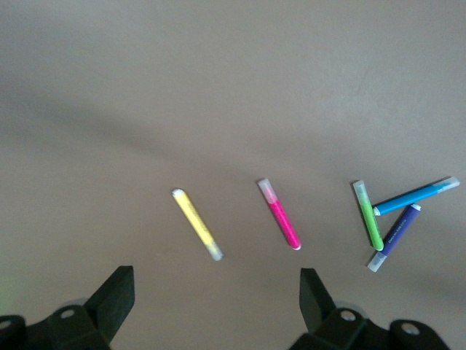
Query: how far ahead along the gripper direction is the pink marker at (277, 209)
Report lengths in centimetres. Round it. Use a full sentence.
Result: The remaining forward travel before the fingers are even with the pink marker at (277, 209) is 26 centimetres.
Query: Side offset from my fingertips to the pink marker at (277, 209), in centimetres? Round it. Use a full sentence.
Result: The lateral offset of the pink marker at (277, 209) from the gripper fingertips is 7 centimetres to the right.
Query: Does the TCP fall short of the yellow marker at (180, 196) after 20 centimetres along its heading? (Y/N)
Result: Y
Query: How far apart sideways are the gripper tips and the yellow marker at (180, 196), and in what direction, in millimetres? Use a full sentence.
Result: Measured sideways from the fingers, the position of the yellow marker at (180, 196) is 68 millimetres to the left.
